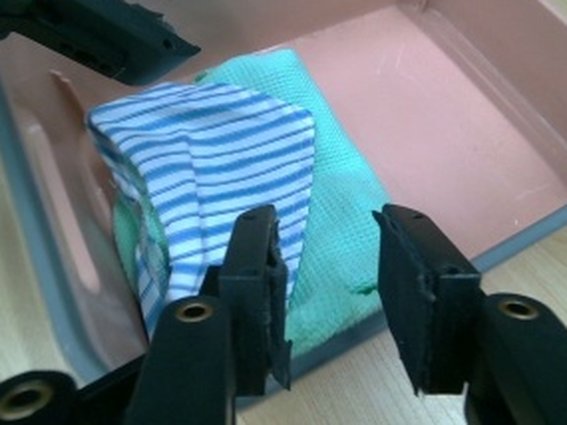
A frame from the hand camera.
Can you tell how far the spot at (257,288) is from the camera?
Answer:
7.5cm
the depth at the spot at (269,16)?
Answer:
25.7cm
camera to the spot at (311,181) longer than camera to the spot at (333,96)? Return a boolean.
Answer:
False
distance from camera to the spot at (54,324)?
Answer:
11.0cm
Estimate the camera's range to the spot at (207,213).
Answer:
19.3cm
Estimate how far the spot at (311,181) lies from the spot at (269,16) in the physical scene.
Answer:
11.8cm
What is the depth value of the spot at (188,402)?
Answer:
5.4cm
